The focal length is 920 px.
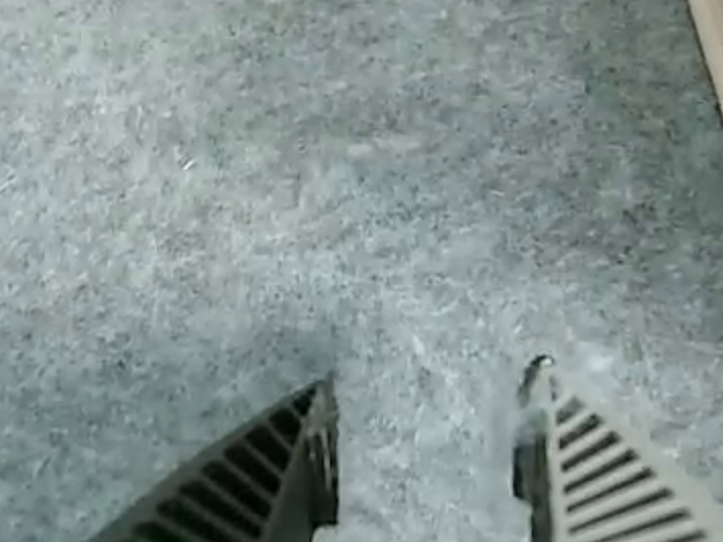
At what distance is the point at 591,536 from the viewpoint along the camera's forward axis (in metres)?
0.089

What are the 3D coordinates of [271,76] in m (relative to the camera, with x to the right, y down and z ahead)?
(-0.019, -0.042, 0.201)

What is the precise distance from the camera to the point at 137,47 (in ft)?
0.679

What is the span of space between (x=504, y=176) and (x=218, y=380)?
0.232ft

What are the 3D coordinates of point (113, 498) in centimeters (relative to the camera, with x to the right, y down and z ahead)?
(-4.8, 4.4, 17.9)

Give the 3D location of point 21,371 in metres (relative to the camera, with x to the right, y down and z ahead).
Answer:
(-0.069, 0.020, 0.188)

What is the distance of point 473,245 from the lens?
18.4cm

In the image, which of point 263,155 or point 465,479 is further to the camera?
point 263,155

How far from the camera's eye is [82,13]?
212mm

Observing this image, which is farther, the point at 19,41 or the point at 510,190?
the point at 19,41

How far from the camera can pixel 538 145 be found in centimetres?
18.9

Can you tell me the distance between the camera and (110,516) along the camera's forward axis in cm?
17.9

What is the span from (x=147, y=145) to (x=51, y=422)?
0.200 ft

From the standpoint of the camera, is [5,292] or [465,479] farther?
[5,292]

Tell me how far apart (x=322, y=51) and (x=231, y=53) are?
20 millimetres

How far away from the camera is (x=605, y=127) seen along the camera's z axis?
7.40 inches

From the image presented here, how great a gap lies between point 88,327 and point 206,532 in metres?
0.096

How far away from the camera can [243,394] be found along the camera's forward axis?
0.181 meters

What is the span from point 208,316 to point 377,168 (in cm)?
4.6

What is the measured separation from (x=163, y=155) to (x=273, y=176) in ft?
0.081

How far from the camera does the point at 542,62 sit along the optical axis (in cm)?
19.4
